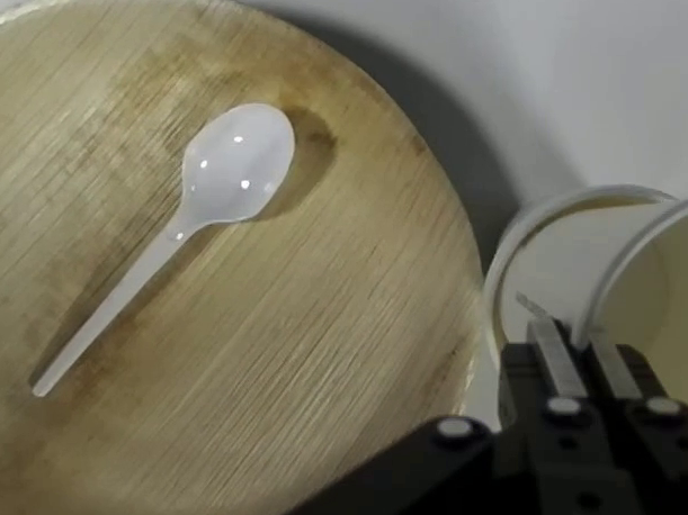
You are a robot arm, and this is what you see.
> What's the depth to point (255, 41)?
about 28.8 cm
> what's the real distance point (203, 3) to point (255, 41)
about 2.1 cm
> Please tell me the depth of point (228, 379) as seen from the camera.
about 34.0 cm
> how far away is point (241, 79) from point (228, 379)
about 12.7 cm
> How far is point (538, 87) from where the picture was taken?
about 30.7 cm
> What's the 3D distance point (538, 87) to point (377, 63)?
about 6.5 cm
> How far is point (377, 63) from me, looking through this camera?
about 31.1 cm
